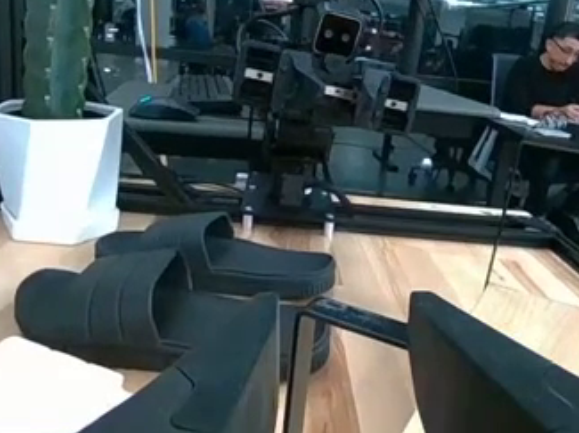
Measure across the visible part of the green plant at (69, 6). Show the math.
Real size ~ 6.3 cm
Edge pixels: (28, 6), (92, 7)
Size in the image = sqrt((92 - 28)**2 + (7 - 6)**2) = 64 px
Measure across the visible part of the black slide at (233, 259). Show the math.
Real size ~ 18.7 cm
Edge pixels: (146, 230), (327, 291)
Size in the image = sqrt((327 - 146)**2 + (291 - 230)**2) = 191 px
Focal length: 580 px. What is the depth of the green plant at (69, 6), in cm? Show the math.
Distance = focal length * real size / size in the image = 580 * 6.3 / 64 = 57.1 cm
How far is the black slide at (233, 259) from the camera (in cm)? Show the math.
Distance = focal length * real size / size in the image = 580 * 18.7 / 191 = 56.8 cm
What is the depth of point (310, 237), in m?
0.748
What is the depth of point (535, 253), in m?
0.784
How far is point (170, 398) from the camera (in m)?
0.066
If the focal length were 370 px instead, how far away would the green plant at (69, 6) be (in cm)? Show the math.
Distance = focal length * real size / size in the image = 370 * 6.3 / 64 = 36.4 cm
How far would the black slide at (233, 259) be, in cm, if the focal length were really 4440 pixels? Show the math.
Distance = focal length * real size / size in the image = 4440 * 18.7 / 191 = 434.7 cm
